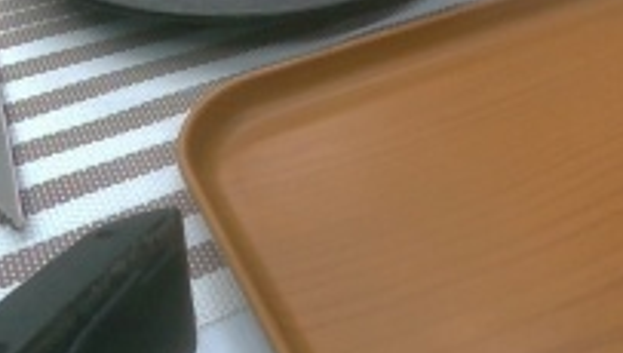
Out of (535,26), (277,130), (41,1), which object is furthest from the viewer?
(41,1)

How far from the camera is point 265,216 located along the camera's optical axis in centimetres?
19.4

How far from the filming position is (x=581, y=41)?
0.24m

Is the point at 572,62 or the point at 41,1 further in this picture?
the point at 41,1

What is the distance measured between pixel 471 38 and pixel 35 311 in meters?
0.20

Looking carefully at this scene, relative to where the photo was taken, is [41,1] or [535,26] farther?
[41,1]

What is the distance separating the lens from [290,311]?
0.17 m

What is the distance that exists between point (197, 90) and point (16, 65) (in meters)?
0.07

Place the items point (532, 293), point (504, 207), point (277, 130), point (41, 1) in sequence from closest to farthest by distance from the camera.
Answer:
point (532, 293) → point (504, 207) → point (277, 130) → point (41, 1)

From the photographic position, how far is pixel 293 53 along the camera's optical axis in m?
0.25

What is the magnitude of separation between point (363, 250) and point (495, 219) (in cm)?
3.9

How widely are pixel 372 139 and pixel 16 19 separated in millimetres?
155

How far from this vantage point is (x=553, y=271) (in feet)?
0.56

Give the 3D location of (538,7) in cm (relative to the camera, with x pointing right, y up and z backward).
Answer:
(9.0, 6.7, -25.4)

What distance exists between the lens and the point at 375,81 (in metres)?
0.23

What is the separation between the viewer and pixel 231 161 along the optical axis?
210mm

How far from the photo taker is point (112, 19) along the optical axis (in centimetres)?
27.6

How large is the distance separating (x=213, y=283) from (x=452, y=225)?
6.7 centimetres

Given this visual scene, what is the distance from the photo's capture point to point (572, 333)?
0.522 feet

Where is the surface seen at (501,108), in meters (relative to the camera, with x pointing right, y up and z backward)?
(0.065, 0.023, -0.219)

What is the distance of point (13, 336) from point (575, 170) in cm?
17.1

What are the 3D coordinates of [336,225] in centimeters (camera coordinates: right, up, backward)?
(0.8, -1.4, -19.0)

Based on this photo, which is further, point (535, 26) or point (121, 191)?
point (535, 26)
